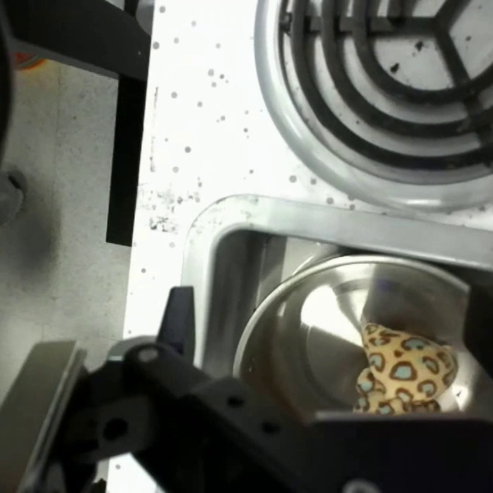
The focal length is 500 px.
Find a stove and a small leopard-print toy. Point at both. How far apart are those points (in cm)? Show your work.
Stove: pixel (440, 100), depth ≈ 17.8 cm
Small leopard-print toy: pixel (409, 374), depth ≈ 19.6 cm
Offset in the image plane ≈ 10.2 cm
Depth offset = 19.6 - 17.8 = 1.8 cm
Distance = sqrt(offset in the image plane^2 + depth offset^2) = sqrt(10.2^2 + 1.8^2) = 10.4 cm
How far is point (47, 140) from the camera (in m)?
0.819
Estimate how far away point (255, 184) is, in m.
0.208
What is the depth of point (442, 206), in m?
0.184
